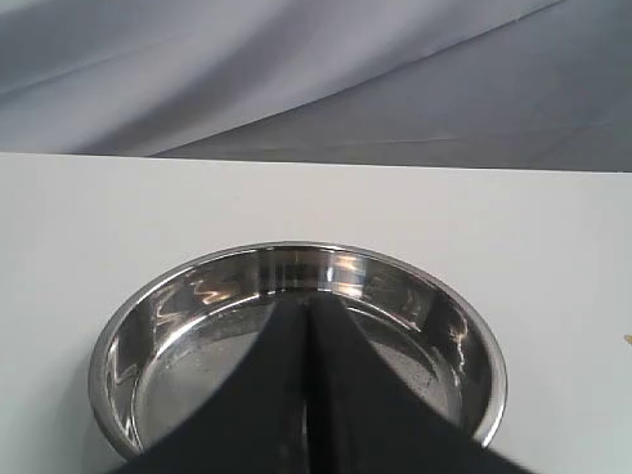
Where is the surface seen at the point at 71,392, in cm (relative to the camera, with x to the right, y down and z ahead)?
(-14.7, 9.3, 38.5)

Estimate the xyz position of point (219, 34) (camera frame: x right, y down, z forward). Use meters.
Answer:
(-0.160, -0.335, 1.029)

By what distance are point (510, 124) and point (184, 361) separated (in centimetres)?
90.1

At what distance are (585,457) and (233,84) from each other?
2.856 feet

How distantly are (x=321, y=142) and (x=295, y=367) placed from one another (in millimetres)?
1076

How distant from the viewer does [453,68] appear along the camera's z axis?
1081mm

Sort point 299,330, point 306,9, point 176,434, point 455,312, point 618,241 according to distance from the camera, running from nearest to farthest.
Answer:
point 176,434
point 299,330
point 455,312
point 618,241
point 306,9

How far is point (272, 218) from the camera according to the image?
1.834 feet

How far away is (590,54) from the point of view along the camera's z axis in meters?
1.083

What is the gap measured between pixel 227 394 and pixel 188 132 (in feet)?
3.580

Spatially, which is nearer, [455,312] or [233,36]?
[455,312]

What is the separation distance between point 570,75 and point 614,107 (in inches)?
4.22

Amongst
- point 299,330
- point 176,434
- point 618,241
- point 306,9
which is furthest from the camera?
point 306,9

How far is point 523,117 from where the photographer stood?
1136mm

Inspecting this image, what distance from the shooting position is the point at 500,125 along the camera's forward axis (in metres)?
1.141

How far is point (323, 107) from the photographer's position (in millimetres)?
1110

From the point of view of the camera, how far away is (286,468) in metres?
0.064

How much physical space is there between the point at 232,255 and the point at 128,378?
110mm

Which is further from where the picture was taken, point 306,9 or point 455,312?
point 306,9

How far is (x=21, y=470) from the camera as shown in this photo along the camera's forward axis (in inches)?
13.36

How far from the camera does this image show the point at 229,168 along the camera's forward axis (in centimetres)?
64.6

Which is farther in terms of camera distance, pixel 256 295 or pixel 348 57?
pixel 348 57

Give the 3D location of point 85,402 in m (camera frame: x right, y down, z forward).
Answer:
(-0.136, 0.097, 0.378)
